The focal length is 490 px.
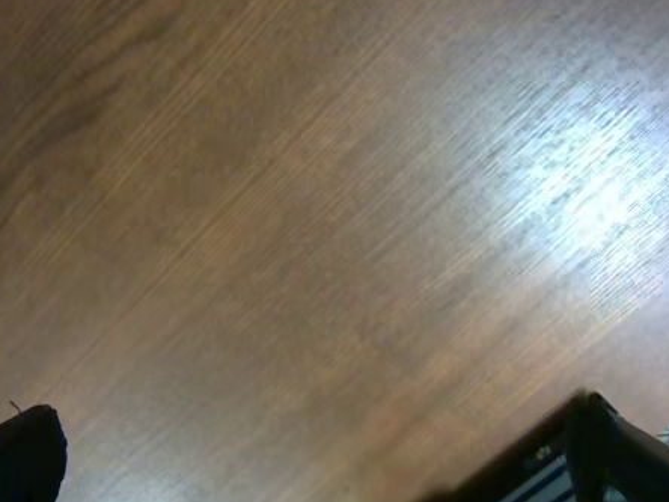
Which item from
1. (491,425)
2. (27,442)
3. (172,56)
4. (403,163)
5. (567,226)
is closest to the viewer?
(27,442)

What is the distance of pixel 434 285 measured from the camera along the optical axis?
0.277 metres

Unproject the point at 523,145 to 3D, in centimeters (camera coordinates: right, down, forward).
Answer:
(9.5, -5.4, 25.6)

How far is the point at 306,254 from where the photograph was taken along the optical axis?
0.260 m

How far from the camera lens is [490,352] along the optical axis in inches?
11.71

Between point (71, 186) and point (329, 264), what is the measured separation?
136 millimetres

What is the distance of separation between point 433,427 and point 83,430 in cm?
21.4

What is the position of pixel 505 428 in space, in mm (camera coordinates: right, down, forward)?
(109, 114, 320)

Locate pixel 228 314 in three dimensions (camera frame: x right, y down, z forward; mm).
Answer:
(-59, 35, 266)

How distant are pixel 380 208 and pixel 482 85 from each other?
0.077 metres

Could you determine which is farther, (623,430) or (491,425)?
(491,425)

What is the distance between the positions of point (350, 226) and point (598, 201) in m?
0.135

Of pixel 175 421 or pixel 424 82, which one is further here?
pixel 175 421

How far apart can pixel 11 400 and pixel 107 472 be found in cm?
7.4

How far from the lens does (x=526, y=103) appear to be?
0.249 meters

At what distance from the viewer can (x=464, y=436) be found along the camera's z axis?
0.318m

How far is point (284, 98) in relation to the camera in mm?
232

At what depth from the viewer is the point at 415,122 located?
0.244 meters

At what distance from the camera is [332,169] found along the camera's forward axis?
247 millimetres

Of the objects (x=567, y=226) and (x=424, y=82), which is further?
(x=567, y=226)

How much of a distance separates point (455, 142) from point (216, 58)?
12.3 centimetres

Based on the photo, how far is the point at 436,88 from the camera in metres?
0.240

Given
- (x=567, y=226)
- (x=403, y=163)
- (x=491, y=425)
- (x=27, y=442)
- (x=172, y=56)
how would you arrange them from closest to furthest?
(x=27, y=442), (x=172, y=56), (x=403, y=163), (x=567, y=226), (x=491, y=425)
